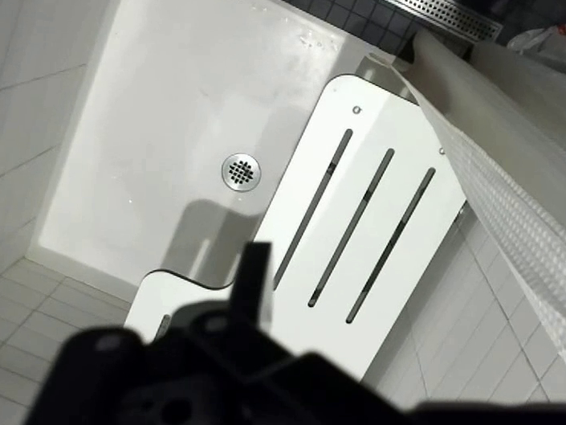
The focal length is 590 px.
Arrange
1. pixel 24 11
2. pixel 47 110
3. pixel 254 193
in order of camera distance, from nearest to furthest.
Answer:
1. pixel 24 11
2. pixel 47 110
3. pixel 254 193

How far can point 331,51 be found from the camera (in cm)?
157.3

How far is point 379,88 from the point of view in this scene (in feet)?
3.598

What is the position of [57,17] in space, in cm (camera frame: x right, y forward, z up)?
(-46.0, 124.1, 40.1)

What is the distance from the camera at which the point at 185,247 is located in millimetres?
1804

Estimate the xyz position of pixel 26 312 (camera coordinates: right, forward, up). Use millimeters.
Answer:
(-651, 1560, -255)

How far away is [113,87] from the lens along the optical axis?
1655mm

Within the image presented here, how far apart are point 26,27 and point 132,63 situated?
503 mm

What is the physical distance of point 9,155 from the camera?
1.332 meters

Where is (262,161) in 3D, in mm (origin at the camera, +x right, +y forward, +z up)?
(-58, 1696, 145)

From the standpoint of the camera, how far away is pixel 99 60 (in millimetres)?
1627

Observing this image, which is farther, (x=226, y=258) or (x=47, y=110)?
(x=226, y=258)

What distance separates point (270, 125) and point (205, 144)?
0.194 metres

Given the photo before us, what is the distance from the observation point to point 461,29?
5.010ft

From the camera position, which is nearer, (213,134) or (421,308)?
(421,308)

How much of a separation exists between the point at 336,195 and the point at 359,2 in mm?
630

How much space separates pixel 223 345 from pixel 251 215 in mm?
1649

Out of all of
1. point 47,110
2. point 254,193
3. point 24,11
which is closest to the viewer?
point 24,11

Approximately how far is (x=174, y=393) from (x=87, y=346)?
19 mm

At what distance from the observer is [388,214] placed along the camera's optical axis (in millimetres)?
1180

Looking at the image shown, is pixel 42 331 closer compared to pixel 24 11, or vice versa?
pixel 24 11

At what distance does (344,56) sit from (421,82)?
1.740 ft

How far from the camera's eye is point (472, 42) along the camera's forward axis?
5.035 feet
